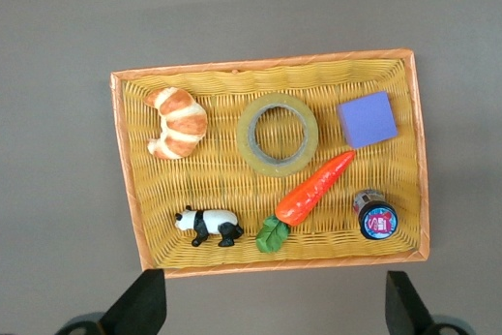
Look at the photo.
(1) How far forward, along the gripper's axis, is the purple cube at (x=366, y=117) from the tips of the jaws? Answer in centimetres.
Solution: 32.7cm
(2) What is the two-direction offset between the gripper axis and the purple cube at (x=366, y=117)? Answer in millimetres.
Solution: 96mm right; 77mm up
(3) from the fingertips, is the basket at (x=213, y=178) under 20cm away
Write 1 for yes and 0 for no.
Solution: 0
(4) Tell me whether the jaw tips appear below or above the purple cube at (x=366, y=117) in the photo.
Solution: below
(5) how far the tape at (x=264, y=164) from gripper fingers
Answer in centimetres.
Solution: 34.4cm
